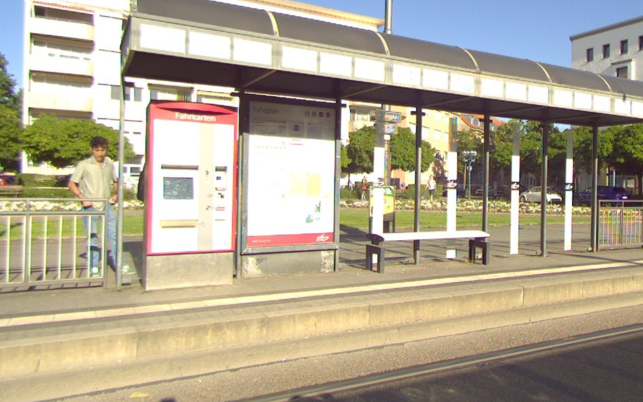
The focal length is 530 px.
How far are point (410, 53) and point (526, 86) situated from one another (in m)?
1.77

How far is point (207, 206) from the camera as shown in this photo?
5.95m

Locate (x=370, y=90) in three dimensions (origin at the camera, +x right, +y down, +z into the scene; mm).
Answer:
(686, -1489, 7298)

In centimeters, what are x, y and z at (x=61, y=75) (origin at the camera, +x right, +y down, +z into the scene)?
(-2073, -981, 4546)

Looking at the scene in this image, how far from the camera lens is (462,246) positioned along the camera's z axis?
9443mm

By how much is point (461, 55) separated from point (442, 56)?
0.28 meters

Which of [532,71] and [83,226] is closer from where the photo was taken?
[83,226]

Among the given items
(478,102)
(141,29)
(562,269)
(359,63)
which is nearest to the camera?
(141,29)

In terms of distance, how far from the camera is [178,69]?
248 inches

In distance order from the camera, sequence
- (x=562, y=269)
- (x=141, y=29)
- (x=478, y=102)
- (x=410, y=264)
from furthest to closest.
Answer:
(x=478, y=102), (x=410, y=264), (x=562, y=269), (x=141, y=29)

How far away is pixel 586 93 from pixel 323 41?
4.14 meters

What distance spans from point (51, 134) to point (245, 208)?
90.5 feet

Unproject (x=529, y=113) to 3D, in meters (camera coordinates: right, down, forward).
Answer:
(3.53, -1.42, 8.49)

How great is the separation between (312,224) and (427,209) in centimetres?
1542

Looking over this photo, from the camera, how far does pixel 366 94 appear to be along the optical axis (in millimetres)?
7311

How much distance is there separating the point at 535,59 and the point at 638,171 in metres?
40.6

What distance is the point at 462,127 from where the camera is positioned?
67459 millimetres

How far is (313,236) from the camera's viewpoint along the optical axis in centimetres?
696

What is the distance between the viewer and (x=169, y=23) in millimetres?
4887

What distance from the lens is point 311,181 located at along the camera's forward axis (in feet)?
22.8

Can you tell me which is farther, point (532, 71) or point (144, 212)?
point (532, 71)

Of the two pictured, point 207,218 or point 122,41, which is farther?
point 207,218

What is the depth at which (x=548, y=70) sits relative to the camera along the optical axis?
7.07m
